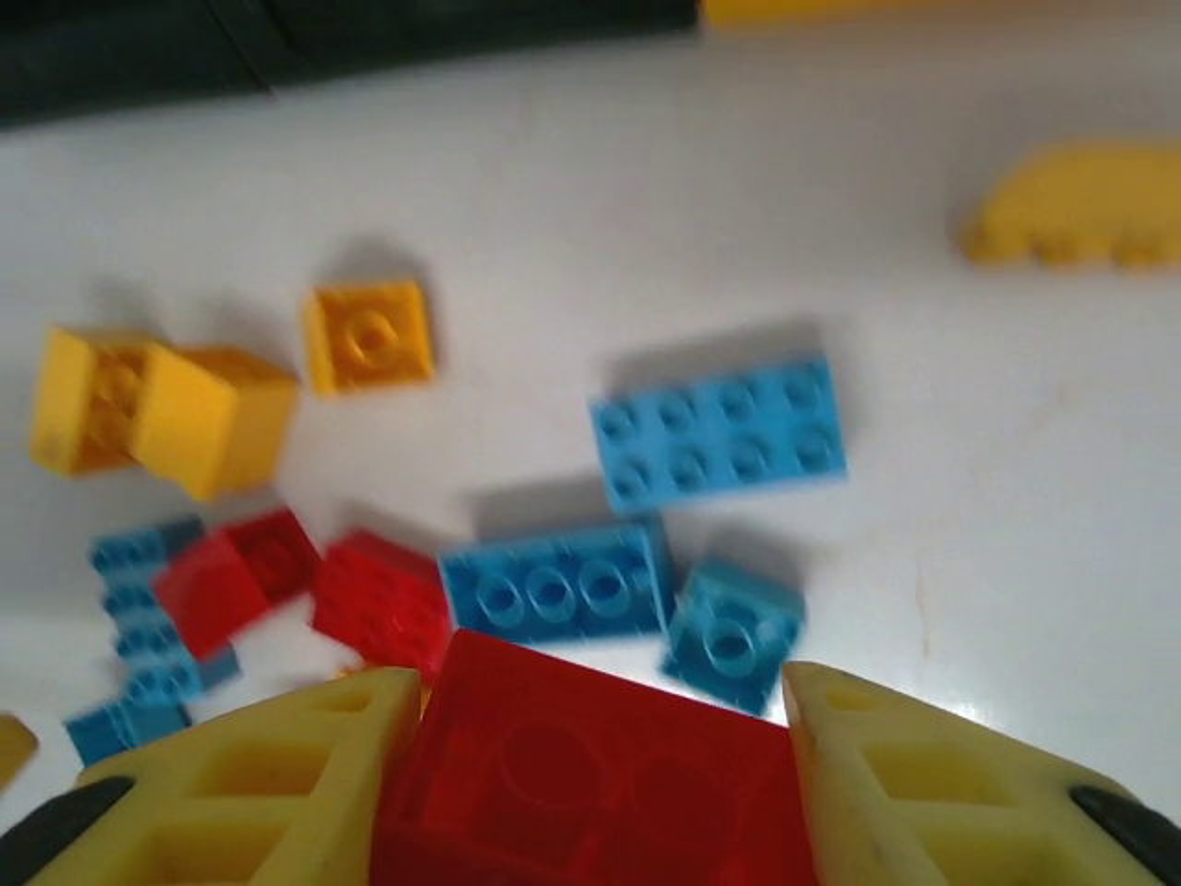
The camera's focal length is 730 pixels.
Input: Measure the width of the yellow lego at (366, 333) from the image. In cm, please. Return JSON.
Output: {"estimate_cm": 4}
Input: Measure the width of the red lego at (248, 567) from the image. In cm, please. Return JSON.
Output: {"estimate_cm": 3}
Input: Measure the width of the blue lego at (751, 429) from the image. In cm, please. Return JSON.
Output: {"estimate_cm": 3}
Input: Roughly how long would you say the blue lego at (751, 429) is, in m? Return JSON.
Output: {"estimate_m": 0.06}
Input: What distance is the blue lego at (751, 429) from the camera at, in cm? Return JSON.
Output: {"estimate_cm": 19}
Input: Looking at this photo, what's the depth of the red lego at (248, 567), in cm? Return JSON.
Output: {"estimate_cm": 23}
